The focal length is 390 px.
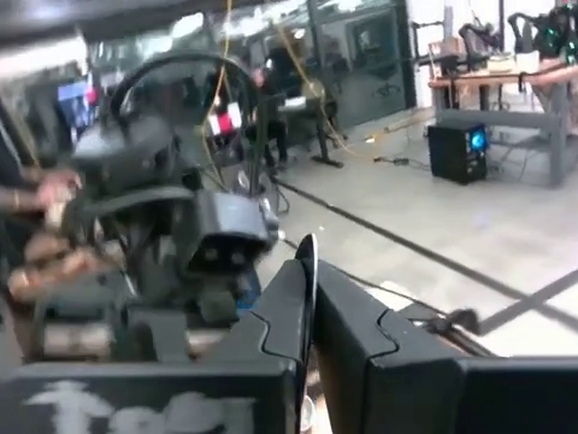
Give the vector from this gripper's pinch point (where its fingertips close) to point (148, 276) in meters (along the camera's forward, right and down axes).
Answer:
(0.104, -0.084, 0.015)

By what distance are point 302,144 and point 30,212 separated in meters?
3.64

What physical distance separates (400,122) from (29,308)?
15.975ft

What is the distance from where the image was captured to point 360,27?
15.803ft

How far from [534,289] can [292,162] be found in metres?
3.42

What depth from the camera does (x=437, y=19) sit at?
4.24m

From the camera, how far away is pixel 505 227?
2604mm

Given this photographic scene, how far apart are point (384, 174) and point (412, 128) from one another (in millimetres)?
1462

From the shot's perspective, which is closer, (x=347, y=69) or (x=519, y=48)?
(x=519, y=48)

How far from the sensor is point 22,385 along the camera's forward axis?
0.03 m

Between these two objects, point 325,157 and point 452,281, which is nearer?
point 452,281

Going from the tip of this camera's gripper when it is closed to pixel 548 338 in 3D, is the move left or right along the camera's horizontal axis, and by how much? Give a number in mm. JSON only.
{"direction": "right", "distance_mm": 1104}

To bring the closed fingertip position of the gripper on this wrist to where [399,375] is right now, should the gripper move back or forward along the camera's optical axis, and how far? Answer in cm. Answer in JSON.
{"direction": "back", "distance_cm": 5.5}

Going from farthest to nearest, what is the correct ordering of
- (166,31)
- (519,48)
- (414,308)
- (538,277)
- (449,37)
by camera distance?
(166,31) → (449,37) → (519,48) → (538,277) → (414,308)

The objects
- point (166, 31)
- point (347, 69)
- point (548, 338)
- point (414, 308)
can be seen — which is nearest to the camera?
point (414, 308)

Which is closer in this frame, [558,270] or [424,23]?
[558,270]

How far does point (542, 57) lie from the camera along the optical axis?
304.5cm

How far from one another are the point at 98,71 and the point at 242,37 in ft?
5.57

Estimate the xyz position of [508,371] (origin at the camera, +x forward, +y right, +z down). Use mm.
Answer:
(36, 20, 14)

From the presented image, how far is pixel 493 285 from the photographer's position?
209.7 centimetres

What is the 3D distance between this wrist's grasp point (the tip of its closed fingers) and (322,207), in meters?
3.46

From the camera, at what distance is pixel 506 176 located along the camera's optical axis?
3.34 m

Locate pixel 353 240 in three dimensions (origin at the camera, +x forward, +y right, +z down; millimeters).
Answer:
(2881, 468, 170)

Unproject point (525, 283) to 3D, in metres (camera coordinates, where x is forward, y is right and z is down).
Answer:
(2.053, 1.225, 0.346)

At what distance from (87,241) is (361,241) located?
2.70 meters

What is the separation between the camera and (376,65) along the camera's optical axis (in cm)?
501.9

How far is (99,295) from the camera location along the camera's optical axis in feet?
0.74
